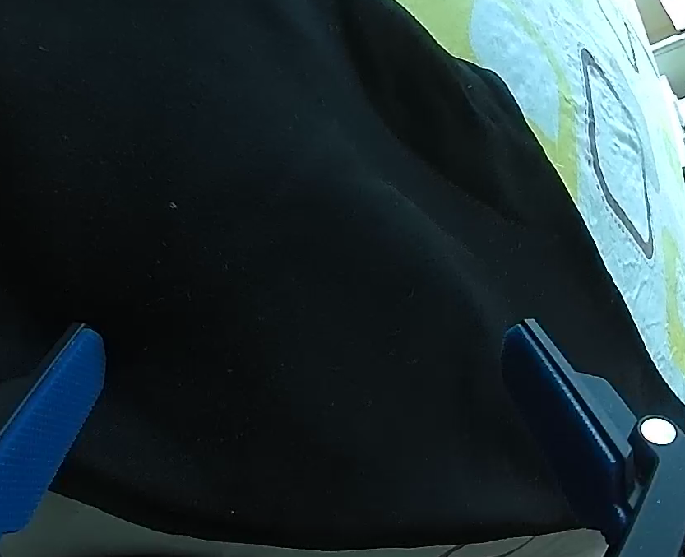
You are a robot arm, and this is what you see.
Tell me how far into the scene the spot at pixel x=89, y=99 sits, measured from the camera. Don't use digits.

eleven centimetres

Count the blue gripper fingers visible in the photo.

There are two blue gripper fingers.

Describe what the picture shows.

A gripper with two blue fingers is held over a large piece of black fabric, with a light patterned cloth in pale blue, white and yellow-green beside it.

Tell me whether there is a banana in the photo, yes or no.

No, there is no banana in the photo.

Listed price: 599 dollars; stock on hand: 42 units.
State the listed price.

The listed price is 599 dollars.

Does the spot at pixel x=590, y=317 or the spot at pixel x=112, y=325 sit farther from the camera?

the spot at pixel x=590, y=317

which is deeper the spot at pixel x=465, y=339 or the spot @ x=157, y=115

the spot at pixel x=465, y=339

